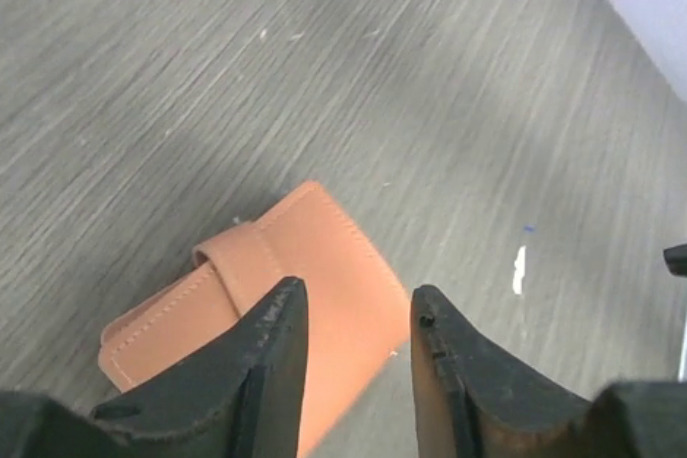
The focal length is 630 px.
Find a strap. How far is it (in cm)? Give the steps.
Position in the image: (236, 249)
Endpoints: (220, 279), (265, 240)
Size in the image = sqrt((265 - 220)^2 + (279 - 240)^2) = 60 px
Actual size: about 2.1 cm
Depth = focal length * actual size / size in the image = 630 * 2.1 / 60 = 22.1 cm
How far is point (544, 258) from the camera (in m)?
0.36
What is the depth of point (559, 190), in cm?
38.5
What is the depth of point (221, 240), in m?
0.21
